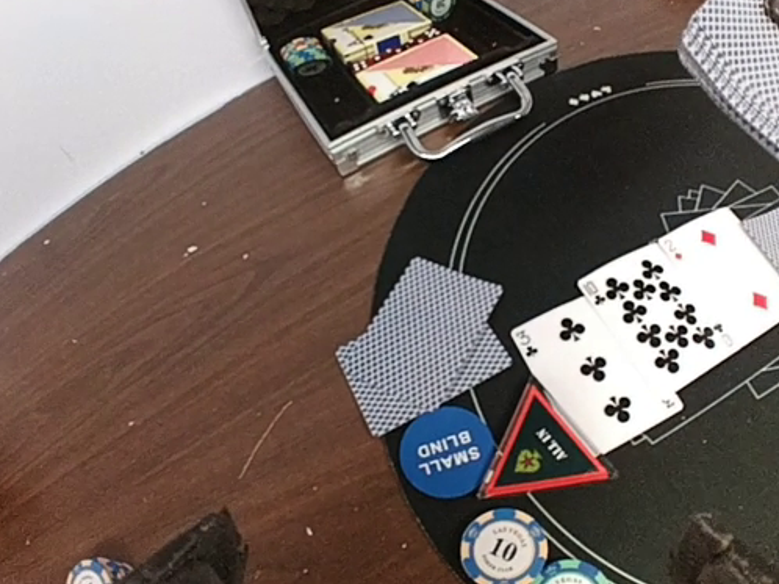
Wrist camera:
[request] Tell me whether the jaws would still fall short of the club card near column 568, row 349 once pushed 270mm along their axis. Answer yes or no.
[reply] no
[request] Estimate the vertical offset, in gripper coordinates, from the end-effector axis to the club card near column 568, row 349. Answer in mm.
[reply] Go 63mm down.
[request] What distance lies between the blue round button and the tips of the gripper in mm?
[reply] Approximately 168mm.
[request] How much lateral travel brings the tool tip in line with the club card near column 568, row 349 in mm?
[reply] That's 60mm right.
